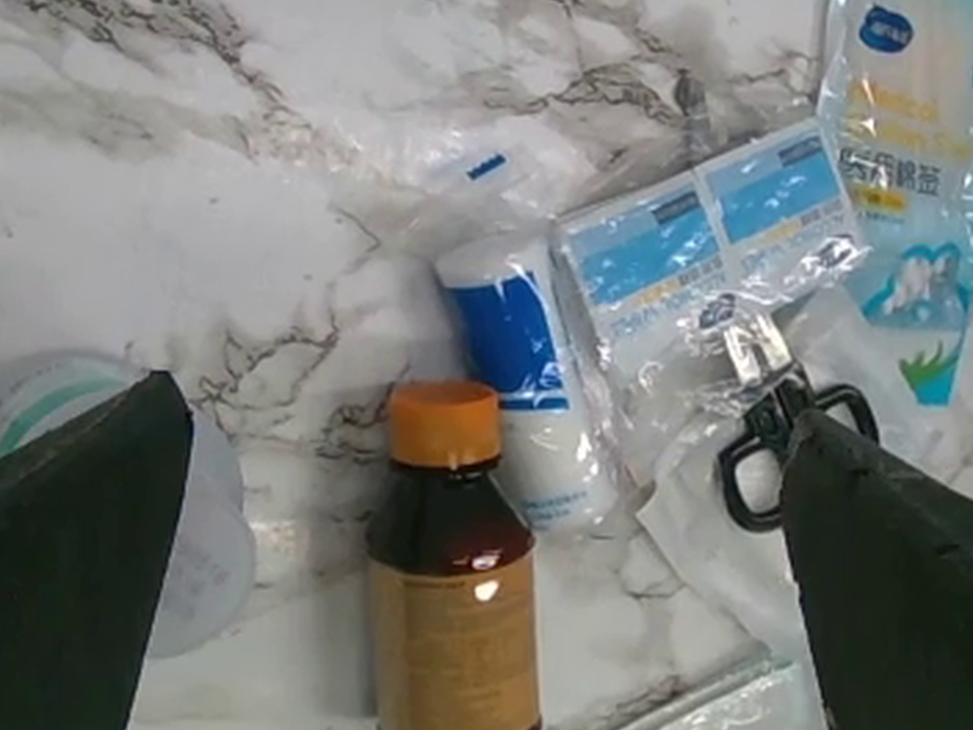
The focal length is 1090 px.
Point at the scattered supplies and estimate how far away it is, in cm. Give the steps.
Pixel: (485, 452)
Edge pixels: (371, 588), (531, 581)
Apparent size = √((531 − 371)² + (588 − 581)²) = 160 px
Actual size ≈ 4.1 cm
Distance from the camera = focal length × actual size ÷ apparent size = 1090 × 4.1 ÷ 160 = 27.9 cm
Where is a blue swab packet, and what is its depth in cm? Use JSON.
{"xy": [913, 128], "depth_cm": 37.8}
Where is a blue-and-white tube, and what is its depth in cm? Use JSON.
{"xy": [532, 344], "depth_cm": 28.9}
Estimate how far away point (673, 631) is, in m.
0.36
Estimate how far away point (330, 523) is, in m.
0.30
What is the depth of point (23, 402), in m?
0.24
